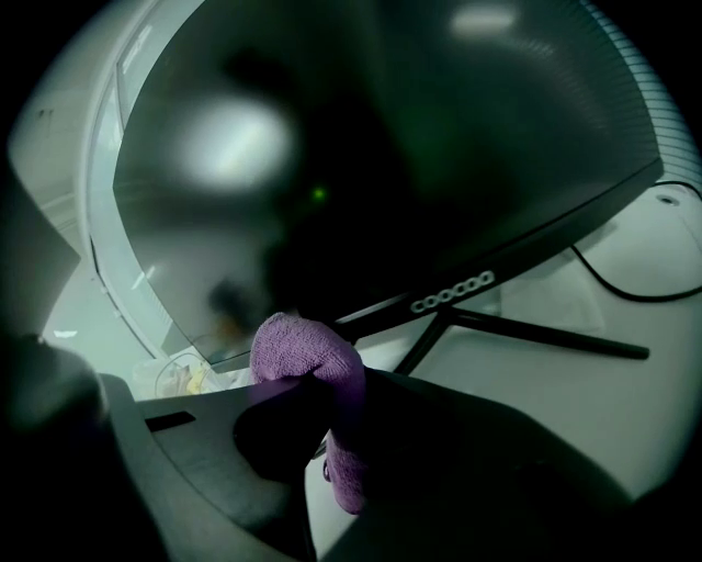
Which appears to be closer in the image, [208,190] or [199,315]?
[208,190]

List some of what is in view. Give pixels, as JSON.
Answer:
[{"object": "stand", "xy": [517, 330]}]

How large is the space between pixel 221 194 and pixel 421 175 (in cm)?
11.0

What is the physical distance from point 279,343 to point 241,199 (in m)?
0.084

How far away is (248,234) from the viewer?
8.7cm

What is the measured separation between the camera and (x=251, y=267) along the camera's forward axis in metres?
0.097

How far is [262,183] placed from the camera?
0.072 m

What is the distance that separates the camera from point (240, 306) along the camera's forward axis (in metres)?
0.115

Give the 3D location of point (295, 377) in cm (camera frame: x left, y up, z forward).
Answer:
(3.1, -5.2, 8.1)

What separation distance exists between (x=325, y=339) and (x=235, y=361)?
6.03 inches

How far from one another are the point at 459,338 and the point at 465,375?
0.042 m

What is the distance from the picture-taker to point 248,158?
2.62 inches

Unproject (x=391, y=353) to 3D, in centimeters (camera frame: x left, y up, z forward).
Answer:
(-5.0, -9.0, 19.7)

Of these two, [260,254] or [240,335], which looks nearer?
[260,254]

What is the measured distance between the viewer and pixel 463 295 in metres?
0.082

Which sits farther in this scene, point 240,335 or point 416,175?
point 240,335

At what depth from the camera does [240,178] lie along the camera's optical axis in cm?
7.2

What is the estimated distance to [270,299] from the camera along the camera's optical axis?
0.106 metres
